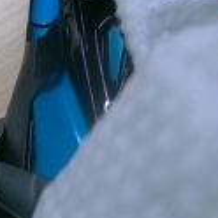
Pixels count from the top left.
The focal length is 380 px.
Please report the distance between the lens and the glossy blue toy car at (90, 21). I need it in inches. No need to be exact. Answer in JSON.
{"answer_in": 3}

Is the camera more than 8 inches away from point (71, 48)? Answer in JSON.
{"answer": false}

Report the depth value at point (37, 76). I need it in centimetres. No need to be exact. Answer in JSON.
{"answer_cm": 9}

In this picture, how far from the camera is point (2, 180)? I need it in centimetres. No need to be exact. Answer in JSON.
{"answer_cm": 7}

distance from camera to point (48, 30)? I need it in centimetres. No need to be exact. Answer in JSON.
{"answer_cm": 9}

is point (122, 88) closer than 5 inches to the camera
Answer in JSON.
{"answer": true}

